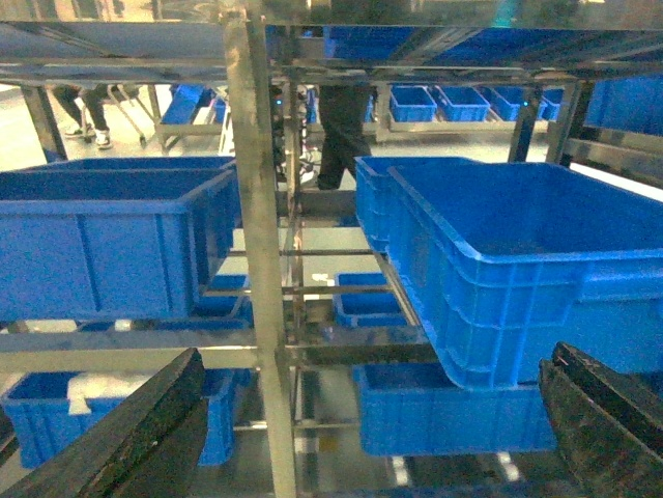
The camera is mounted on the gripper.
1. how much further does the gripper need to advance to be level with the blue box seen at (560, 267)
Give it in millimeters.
Looks like 254 millimeters.
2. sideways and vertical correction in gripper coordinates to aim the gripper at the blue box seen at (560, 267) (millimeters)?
You'd move 197 millimeters right and 133 millimeters down.
